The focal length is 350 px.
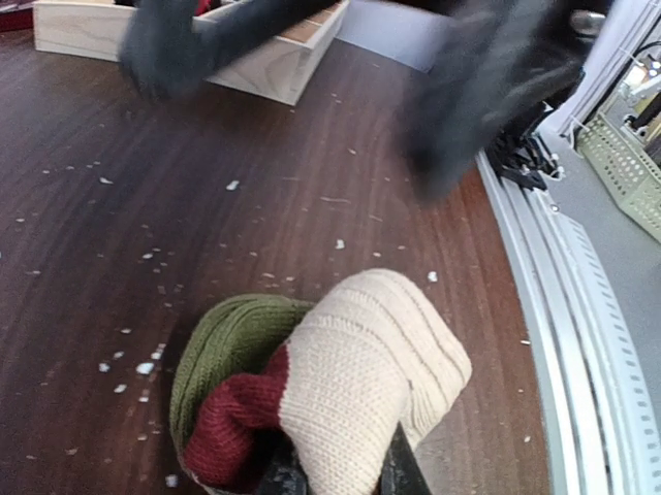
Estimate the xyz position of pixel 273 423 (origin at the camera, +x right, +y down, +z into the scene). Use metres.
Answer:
(-0.015, 0.038, 0.072)

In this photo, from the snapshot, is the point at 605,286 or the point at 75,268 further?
the point at 605,286

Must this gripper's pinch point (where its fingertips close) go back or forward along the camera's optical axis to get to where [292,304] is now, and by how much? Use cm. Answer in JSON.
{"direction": "forward", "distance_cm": 2.8}

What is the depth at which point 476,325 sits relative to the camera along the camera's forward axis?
0.152m

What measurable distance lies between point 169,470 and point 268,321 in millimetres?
59

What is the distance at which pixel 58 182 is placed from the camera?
116 mm

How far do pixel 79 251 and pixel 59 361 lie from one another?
1.69 inches

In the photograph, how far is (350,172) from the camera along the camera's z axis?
0.608 ft

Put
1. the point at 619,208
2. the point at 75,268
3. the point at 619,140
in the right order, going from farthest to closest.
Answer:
the point at 619,140 → the point at 619,208 → the point at 75,268

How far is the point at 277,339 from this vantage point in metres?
0.116

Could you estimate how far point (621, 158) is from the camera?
42.5 cm

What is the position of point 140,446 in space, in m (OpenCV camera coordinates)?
(-0.057, 0.054, 0.079)

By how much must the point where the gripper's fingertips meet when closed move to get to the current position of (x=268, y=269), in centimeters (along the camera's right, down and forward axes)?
(-2.8, -4.8, 3.7)

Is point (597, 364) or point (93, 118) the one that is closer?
point (93, 118)

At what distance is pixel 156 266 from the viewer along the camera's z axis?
114mm

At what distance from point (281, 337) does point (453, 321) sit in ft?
0.255

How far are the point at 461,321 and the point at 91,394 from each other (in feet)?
0.485

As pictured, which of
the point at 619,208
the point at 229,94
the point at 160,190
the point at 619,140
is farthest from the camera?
the point at 619,140

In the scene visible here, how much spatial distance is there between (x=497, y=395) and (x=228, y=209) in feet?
0.461

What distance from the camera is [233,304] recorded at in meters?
0.114

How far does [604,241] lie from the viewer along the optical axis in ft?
0.894

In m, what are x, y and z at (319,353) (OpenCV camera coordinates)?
(-0.005, 0.022, 0.079)

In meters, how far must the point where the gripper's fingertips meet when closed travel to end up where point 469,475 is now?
0.057

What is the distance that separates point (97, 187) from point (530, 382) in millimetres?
217

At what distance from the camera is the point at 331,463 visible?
0.205 feet

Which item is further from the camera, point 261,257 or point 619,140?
point 619,140

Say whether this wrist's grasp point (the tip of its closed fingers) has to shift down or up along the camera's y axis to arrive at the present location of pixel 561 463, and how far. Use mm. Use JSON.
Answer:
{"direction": "down", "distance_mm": 44}
